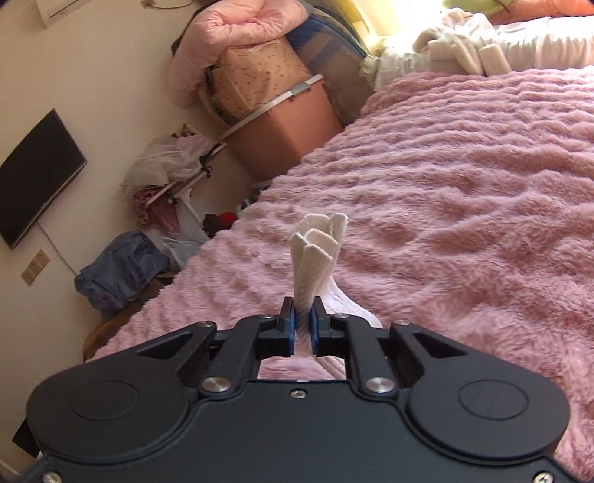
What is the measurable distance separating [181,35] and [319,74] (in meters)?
0.792

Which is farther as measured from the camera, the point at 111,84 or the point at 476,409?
the point at 111,84

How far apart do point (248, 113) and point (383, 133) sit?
68.9 cm

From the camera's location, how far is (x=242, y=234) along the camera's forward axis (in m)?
0.763

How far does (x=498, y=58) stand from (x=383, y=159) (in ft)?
2.139

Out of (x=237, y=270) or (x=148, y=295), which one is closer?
(x=237, y=270)

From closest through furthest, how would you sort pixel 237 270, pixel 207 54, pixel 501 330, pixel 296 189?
1. pixel 501 330
2. pixel 237 270
3. pixel 296 189
4. pixel 207 54

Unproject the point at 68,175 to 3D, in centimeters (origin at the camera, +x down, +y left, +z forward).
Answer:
(-35.0, 125.2, 108.1)

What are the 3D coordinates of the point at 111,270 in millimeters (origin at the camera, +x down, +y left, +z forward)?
(159, 979, 1192)

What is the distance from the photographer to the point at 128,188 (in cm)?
114.2

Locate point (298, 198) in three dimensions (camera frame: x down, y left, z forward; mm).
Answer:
(-107, 2, 709)

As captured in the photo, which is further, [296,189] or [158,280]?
[158,280]

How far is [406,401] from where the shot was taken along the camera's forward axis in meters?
0.050

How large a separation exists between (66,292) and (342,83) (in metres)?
1.964

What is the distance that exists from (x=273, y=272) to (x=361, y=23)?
1261 mm

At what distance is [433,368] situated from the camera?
0.190 ft

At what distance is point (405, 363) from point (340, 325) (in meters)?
0.032

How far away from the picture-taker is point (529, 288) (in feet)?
0.666

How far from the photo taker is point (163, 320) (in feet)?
1.967

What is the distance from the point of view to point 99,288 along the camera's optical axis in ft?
3.721

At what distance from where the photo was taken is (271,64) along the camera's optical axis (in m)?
1.054

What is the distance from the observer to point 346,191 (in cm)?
57.3

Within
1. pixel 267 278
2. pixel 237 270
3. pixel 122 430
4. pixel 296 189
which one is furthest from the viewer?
pixel 296 189
